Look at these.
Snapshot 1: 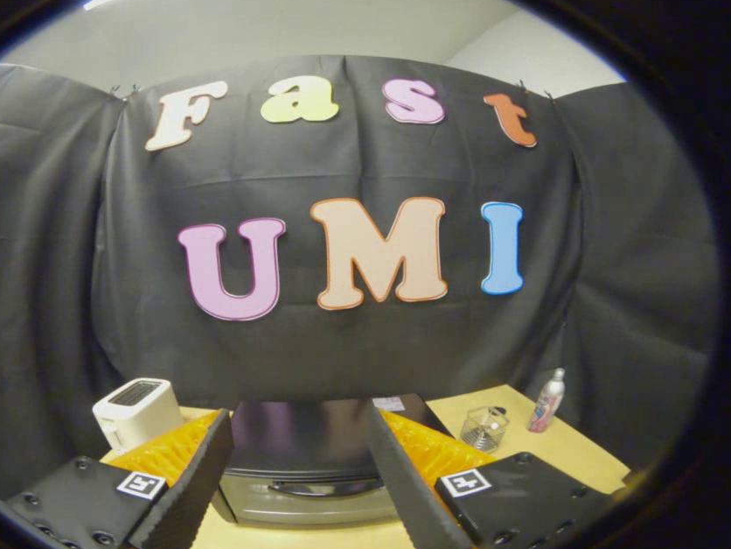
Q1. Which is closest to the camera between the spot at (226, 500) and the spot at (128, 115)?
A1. The spot at (226, 500) is the nearer one.

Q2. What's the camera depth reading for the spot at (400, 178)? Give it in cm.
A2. Close to 75.0 centimetres.

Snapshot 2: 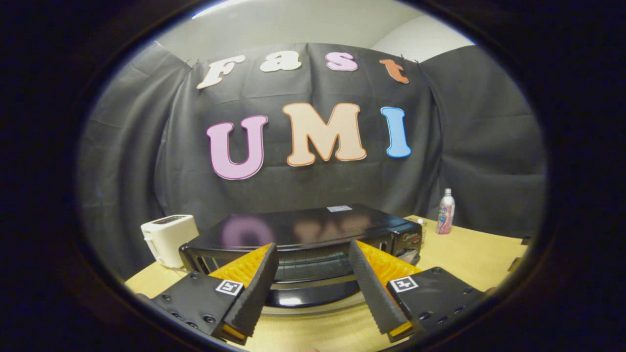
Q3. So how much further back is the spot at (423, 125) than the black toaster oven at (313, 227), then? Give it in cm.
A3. Roughly 52.4 centimetres farther from the camera.

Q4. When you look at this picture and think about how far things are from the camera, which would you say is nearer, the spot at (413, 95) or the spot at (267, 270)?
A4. Looks like the spot at (267, 270).

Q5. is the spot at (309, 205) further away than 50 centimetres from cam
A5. yes

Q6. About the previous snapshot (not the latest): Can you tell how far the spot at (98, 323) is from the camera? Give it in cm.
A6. Somewhere near 57.8 centimetres.

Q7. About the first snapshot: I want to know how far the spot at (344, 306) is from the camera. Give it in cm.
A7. Roughly 72.6 centimetres.

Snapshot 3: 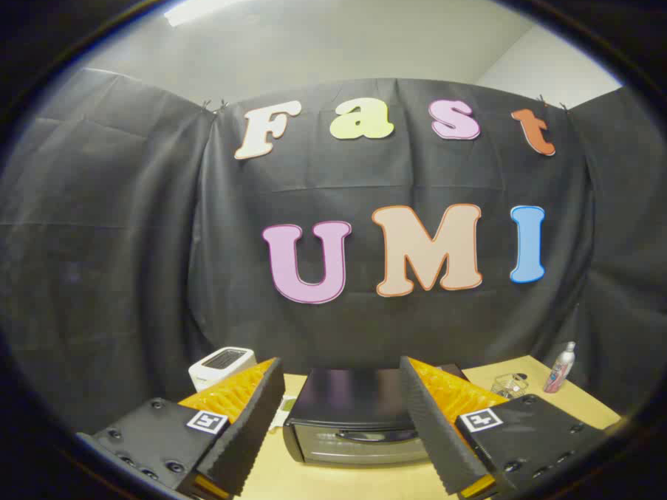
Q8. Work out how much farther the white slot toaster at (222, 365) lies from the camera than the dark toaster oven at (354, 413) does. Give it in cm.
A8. Roughly 21.5 centimetres farther from the camera.

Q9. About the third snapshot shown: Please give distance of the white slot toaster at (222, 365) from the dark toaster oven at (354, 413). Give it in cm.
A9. Approximately 39.7 centimetres.

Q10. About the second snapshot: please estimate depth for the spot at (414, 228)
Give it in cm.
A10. Around 17.1 centimetres.

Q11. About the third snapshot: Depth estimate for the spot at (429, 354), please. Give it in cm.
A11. It's about 70.1 centimetres away.

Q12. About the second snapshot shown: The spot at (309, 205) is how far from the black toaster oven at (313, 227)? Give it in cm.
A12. Looks like 42.8 centimetres.

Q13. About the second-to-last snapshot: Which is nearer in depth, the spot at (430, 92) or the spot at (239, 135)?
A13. The spot at (239, 135) is in front.

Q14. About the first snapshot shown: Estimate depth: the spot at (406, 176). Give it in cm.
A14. 75.3 centimetres from the camera.

